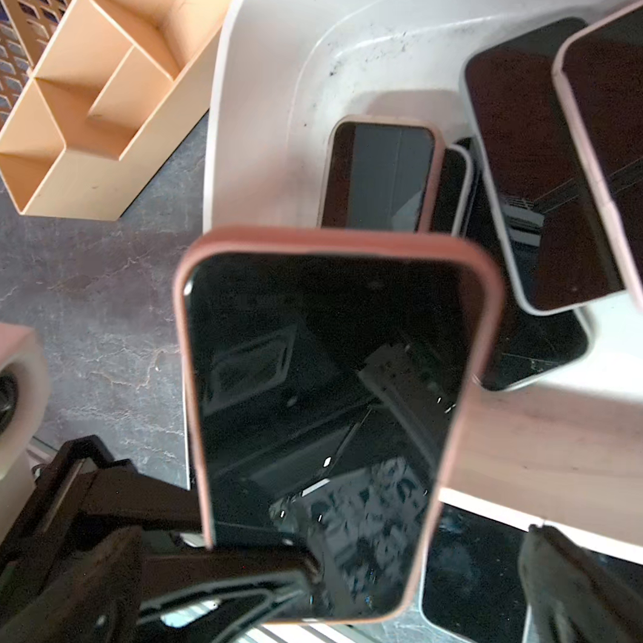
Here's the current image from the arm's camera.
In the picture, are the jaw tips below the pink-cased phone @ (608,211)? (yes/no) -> yes
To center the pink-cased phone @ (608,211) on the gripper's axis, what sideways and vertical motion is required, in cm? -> 15.1 right and 4.0 up
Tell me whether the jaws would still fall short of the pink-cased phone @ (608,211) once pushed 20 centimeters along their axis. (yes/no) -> no
